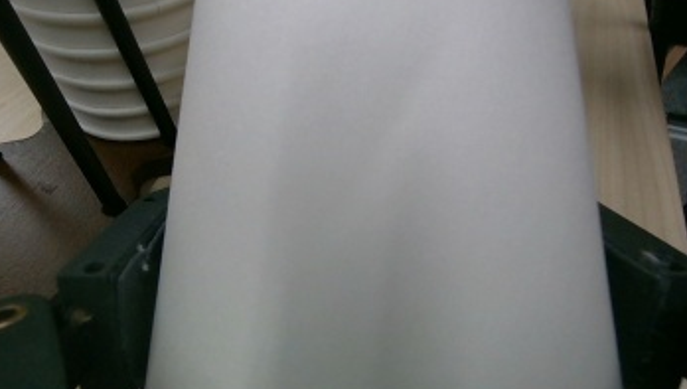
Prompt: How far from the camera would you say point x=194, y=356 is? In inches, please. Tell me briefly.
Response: The distance from the camera to point x=194, y=356 is 2.4 inches.

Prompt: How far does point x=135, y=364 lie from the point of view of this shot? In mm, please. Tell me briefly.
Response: The z-distance from the camera to point x=135, y=364 is 67 millimeters.

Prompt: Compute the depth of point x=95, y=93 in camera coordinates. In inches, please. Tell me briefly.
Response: Point x=95, y=93 appears at a camera distance of 6.1 inches.

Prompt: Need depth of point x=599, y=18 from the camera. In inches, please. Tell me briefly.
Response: The z-distance from the camera to point x=599, y=18 is 10.6 inches.

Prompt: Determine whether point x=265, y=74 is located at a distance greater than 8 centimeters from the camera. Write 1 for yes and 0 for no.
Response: 0

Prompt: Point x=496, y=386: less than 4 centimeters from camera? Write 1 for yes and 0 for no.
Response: 0

